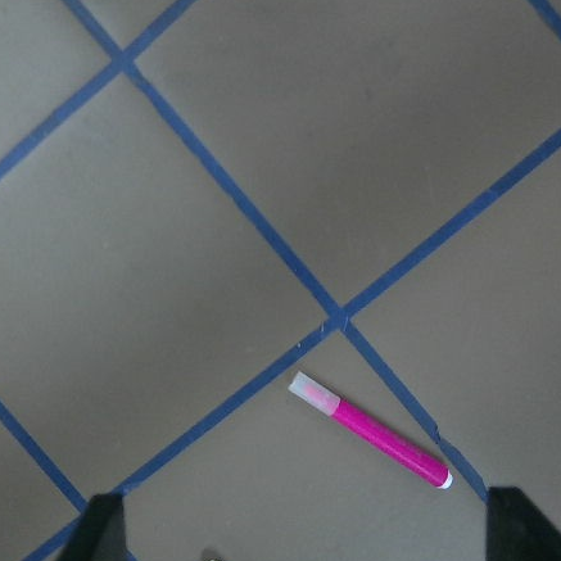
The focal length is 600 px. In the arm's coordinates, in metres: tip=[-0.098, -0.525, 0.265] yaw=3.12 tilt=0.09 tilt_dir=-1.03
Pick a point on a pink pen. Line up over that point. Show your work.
Pink pen: pixel (304, 387)
Spot straight below the gripper: (294, 356)
Offset right in the image ≈ 0.006 m
Offset up in the image ≈ -0.021 m
Image right, in the arm's axes = (cos(yaw), sin(yaw)) = (cos(3.12), sin(3.12)) = (-1.000, 0.022)
Image up, in the arm's axes = (-sin(yaw), cos(yaw)) = (-0.022, -1.000)
Move = offset right * image right + offset up * image up = 0.006 * (-1.000, 0.022) + (-0.021) * (-0.022, -1.000) = (-0.006, 0.021) m
Target = tip + move = (-0.098, -0.525) + (-0.006, 0.021) = (-0.104, -0.504) m
Length of the move = sqrt((-0.006)^2 + 0.021^2) = 0.022 m
Lined up to begin with (within 0.02 m)? 0.022 >= 0.02, so no
